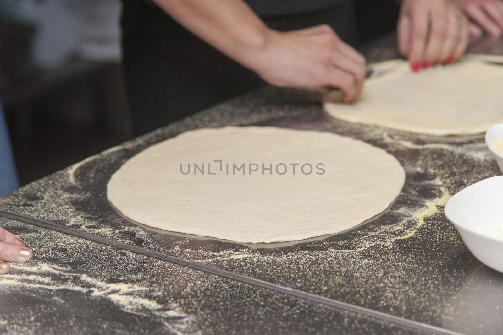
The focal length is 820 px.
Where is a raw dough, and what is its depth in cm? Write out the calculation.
Pixel: (256, 191)
Opposite edges: (107, 186), (403, 181)
Span in the image = sqrt((403 - 107)**2 + (186 - 181)**2) = 296 px
True span ~ 32.5 cm
Depth = focal length * true span / span in the image = 820 * 32.5 / 296 = 90.0 cm
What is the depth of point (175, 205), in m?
0.87
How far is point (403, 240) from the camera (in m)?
0.80
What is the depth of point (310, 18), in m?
1.23
